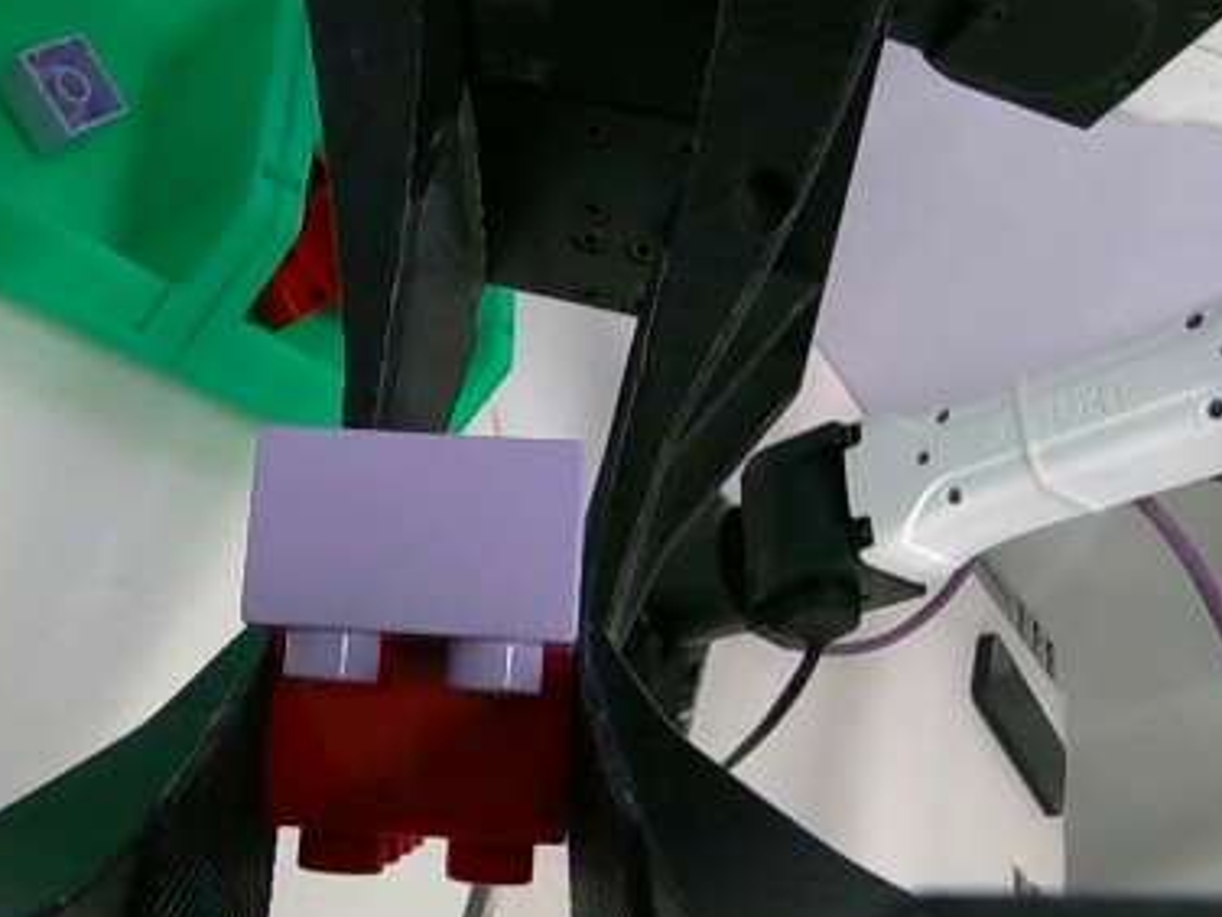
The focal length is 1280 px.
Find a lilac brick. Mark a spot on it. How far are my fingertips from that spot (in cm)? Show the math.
Where the fingertips would meet: pixel (425, 650), depth: about 14.9 cm
Lilac brick: pixel (60, 86), depth: about 44.8 cm
Ahead = object depth - fingertip depth = 44.8 - 14.9 = 29.9 cm
Right of the fingertips: about -14.1 cm
Down from the fingertips: about -16.4 cm
Straight-line distance = sqrt(ahead^2 + right^2 + down^2) = sqrt(29.9^2 + (-14.1)^2 + (-16.4)^2) = 36.9 cm
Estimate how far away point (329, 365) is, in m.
0.52
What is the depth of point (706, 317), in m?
0.18
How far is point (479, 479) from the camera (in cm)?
11.6
